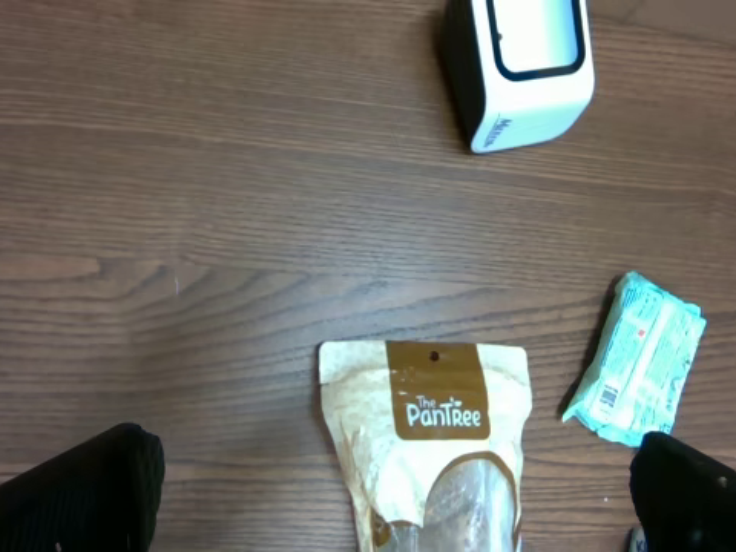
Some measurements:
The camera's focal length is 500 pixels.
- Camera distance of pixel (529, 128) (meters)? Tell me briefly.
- Pixel (529, 128) sits about 0.358 metres away.
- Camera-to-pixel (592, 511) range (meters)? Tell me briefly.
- I'd estimate 0.353 metres.
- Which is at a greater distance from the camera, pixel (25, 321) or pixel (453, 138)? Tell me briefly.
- Pixel (453, 138) is further.
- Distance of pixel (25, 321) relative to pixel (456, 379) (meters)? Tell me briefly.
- 0.269 metres
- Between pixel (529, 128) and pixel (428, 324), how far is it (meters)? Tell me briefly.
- Approximately 0.161 metres.
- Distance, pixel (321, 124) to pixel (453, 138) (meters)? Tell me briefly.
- I get 0.102 metres.
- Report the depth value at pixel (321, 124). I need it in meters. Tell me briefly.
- Its depth is about 0.367 metres.
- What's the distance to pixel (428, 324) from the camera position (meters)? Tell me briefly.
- 0.355 metres or so.
